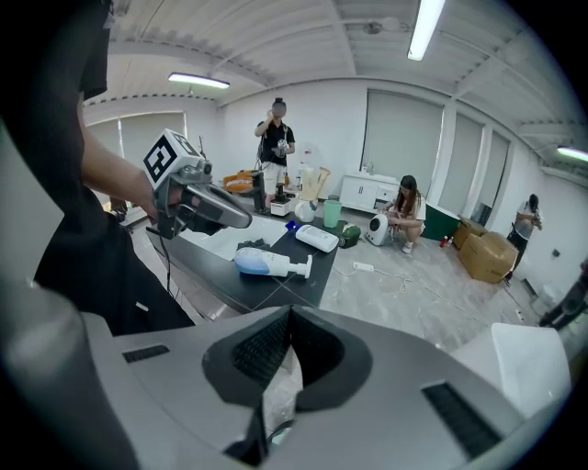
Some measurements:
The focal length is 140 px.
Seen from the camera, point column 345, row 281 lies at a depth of 1259mm.
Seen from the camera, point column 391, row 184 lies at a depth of 2026mm.
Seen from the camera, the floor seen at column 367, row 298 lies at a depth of 1079mm.
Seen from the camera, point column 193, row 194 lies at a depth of 158mm.
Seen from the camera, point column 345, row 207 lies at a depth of 2808mm.
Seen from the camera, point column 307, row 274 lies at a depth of 286mm.
